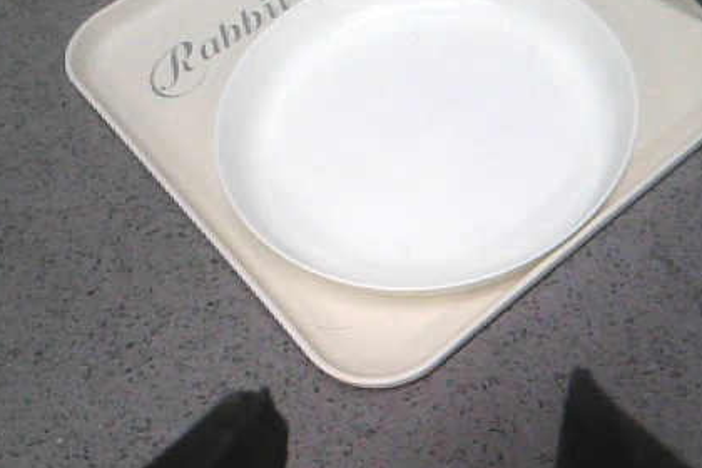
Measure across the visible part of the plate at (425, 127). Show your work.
True size: about 18.3 cm
Opposite edges: (216, 127), (635, 127)
Size in pixels = 635 - 216 = 419 px
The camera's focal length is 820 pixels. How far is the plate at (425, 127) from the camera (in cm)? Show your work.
Depth = focal length * true size / size in pixels = 820 * 18.3 / 419 = 35.8 cm
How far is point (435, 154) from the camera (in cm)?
36.3
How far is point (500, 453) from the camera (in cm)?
29.5
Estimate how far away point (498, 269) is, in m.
0.319
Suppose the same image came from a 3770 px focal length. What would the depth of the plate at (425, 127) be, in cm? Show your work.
Depth = focal length * true size / size in pixels = 3770 * 18.3 / 419 = 164.7 cm
